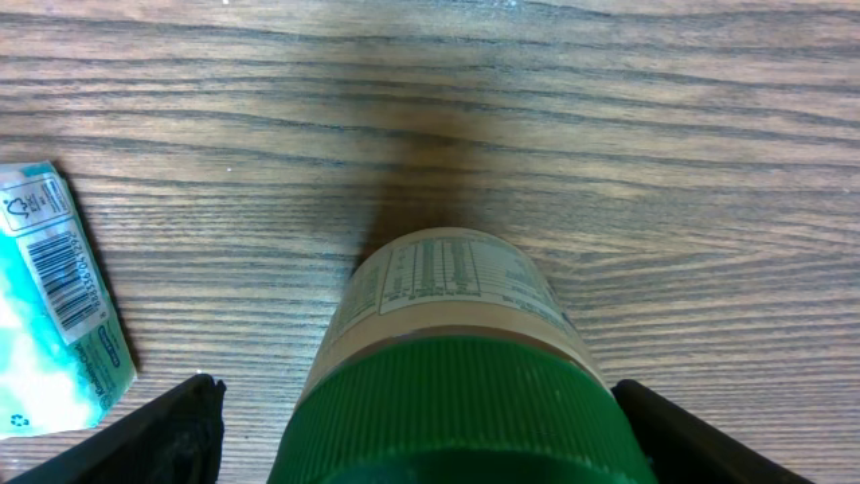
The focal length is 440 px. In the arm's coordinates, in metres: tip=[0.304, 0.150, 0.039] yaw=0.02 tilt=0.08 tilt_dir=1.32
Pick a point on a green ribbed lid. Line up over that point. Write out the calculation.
Green ribbed lid: pixel (454, 409)
Going straight down, the gripper lands at: (423, 300)
Offset right in the image ≈ 0.004 m
Offset up in the image ≈ 0.022 m (measured in the arm's xy plane; from this camera angle, the point appears below the landing spot)
Image right, in the arm's axes = (cos(yaw), sin(yaw)) = (cos(0.02), sin(0.02)) = (1.000, 0.020)
Image up, in the arm's axes = (-sin(yaw), cos(yaw)) = (-0.020, 1.000)
Move = offset right × image right + offset up × image up = 0.004 × (1.000, 0.020) + 0.022 × (-0.020, 1.000) = (0.004, 0.022) m
Goal = tip + move = (0.304, 0.150) + (0.004, 0.022) = (0.308, 0.172) m
Distance to move = √(0.004² + 0.022²) = 0.022 m
Lined up before the move (within 0.02 m)? 0.022 ≥ 0.02, so no
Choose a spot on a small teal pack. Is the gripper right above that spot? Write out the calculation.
Small teal pack: pixel (67, 367)
Going straight down, the gripper lands at: (423, 300)
Offset right in the image ≈ -0.099 m
Offset up in the image ≈ -0.010 m
Image right, in the arm's axes = (cos(yaw), sin(yaw)) = (cos(0.02), sin(0.02)) = (1.000, 0.020)
Image up, in the arm's axes = (-sin(yaw), cos(yaw)) = (-0.020, 1.000)
Move = offset right × image right + offset up × image up = -0.099 × (1.000, 0.020) + (-0.010) × (-0.020, 1.000) = (-0.099, -0.012) m
Goal = tip + move = (0.304, 0.150) + (-0.099, -0.012) = (0.205, 0.138) m
Distance to move = √((-0.099)² + (-0.012)²) = 0.100 m
Lined up (within 0.02 m)? 0.100 ≥ 0.02, so no
